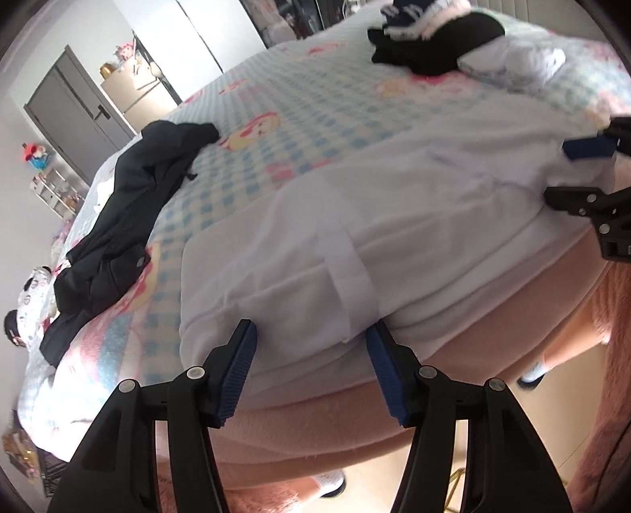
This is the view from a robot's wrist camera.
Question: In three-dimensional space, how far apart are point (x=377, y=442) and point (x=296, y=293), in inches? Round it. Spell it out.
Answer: Four inches

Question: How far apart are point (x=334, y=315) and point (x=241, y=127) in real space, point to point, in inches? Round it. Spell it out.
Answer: Seventeen inches

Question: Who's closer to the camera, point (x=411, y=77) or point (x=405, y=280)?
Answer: Point (x=405, y=280)

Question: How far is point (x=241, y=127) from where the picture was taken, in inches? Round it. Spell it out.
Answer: Sixteen inches

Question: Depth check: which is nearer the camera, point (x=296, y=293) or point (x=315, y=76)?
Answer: Point (x=296, y=293)

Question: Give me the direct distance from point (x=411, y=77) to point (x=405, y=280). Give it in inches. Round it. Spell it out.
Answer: Sixteen inches

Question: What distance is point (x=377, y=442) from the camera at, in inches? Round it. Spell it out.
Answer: Five inches

